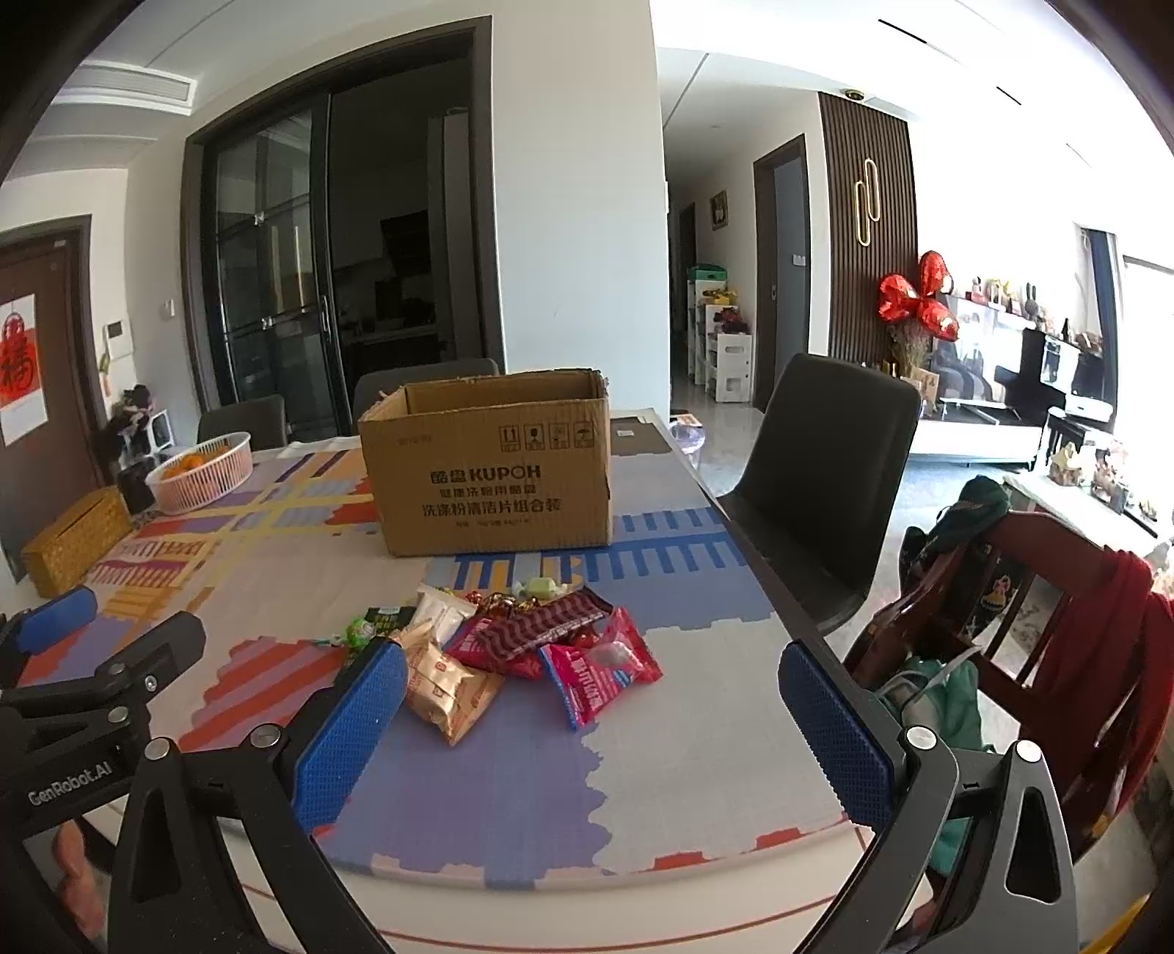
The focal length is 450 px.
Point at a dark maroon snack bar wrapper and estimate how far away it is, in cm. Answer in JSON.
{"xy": [536, 627], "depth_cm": 31.1}
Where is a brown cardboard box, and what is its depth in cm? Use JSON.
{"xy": [475, 465], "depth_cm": 39.7}
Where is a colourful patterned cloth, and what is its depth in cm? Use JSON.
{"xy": [695, 770], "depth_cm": 22.8}
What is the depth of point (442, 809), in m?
0.205
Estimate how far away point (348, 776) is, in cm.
6.7
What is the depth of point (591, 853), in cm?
18.3
